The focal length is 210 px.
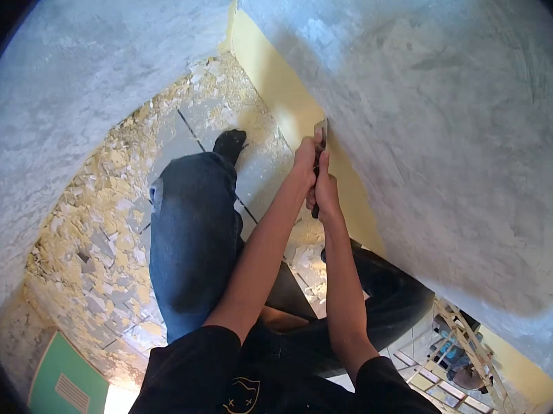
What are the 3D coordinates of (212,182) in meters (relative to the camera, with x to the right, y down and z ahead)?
(-0.078, -0.030, 0.251)

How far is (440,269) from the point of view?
0.30 meters

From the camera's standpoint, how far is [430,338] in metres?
1.45

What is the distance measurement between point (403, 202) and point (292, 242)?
0.58 m

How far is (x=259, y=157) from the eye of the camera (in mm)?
748

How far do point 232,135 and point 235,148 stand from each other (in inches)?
2.21

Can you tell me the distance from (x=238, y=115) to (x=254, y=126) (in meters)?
0.07

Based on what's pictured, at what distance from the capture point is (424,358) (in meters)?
1.59

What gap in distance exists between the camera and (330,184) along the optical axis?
409 millimetres

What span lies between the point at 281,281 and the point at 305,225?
0.26 m

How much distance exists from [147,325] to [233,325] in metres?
0.91

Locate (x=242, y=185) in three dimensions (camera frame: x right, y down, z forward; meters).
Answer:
(-0.124, -0.076, 0.762)

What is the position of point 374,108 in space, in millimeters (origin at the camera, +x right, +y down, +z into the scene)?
(137, -142, 256)

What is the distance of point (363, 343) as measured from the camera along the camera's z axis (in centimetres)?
30.1

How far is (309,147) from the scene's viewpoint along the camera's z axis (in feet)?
1.30

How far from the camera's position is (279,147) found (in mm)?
749

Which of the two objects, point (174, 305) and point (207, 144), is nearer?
point (174, 305)

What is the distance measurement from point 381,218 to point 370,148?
0.593ft

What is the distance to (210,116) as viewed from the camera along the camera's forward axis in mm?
671
